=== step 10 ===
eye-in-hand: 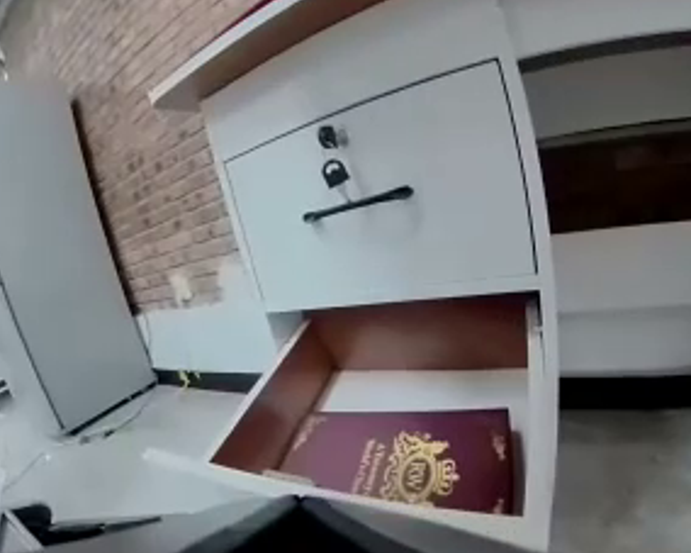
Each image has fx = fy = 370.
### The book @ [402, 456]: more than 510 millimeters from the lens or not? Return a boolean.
False

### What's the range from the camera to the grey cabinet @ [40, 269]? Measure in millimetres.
Roughly 1145 millimeters

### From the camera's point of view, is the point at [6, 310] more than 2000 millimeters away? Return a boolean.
False

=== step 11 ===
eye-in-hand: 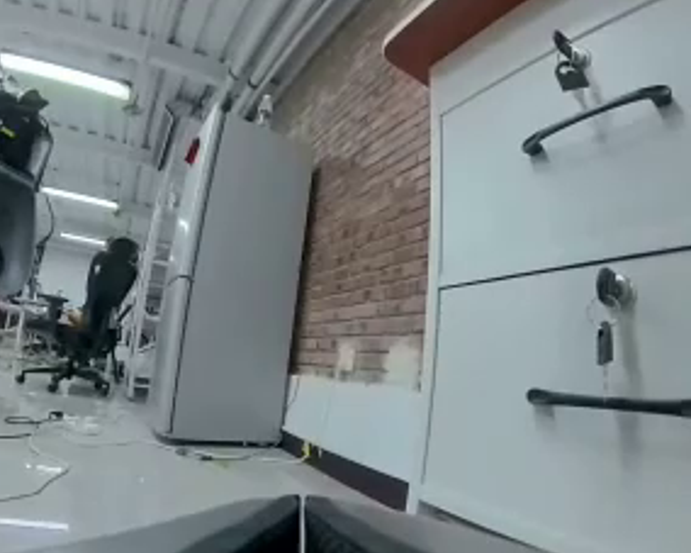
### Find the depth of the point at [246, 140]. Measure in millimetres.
Roughly 1654 millimeters

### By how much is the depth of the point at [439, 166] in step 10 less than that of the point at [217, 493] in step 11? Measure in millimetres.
554 millimeters

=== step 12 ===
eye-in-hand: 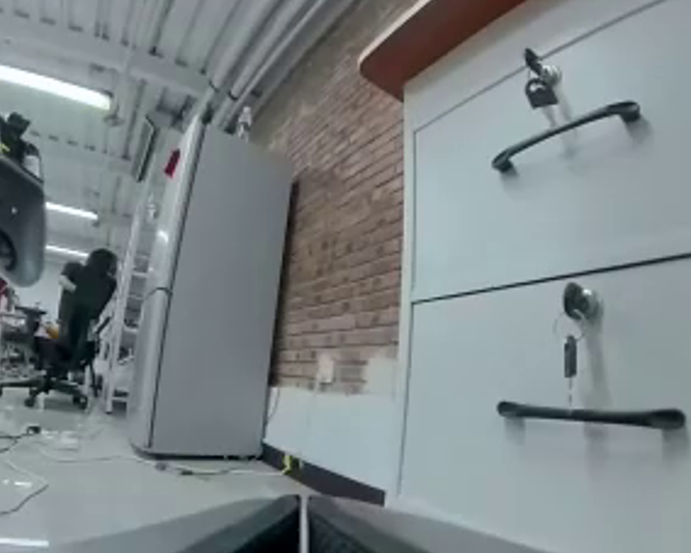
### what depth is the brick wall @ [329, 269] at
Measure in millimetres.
Roughly 1497 millimeters

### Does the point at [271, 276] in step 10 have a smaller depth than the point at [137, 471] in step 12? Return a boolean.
True

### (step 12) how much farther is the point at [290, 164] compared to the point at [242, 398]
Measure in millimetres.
Roughly 401 millimeters

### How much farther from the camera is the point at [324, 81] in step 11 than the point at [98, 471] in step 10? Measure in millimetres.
1258 millimeters

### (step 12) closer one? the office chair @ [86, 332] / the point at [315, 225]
The point at [315, 225]

